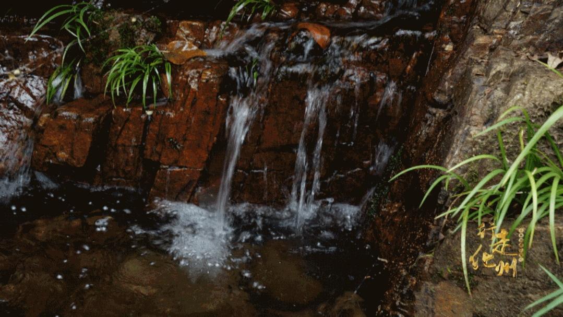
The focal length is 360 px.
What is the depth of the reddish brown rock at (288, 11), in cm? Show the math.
Opposite edges: (279, 10), (299, 10)
Real size ≈ 25.8 cm
Size in pixels = 299 - 279 = 20 px
Depth = focal length * real size / size in pixels = 360 * 25.8 / 20 = 464.4 cm
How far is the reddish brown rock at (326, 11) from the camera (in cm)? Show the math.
Opposite edges: (316, 9), (339, 9)
Real size ≈ 30.6 cm
Size in pixels = 339 - 316 = 23 px
Depth = focal length * real size / size in pixels = 360 * 30.6 / 23 = 479.0 cm
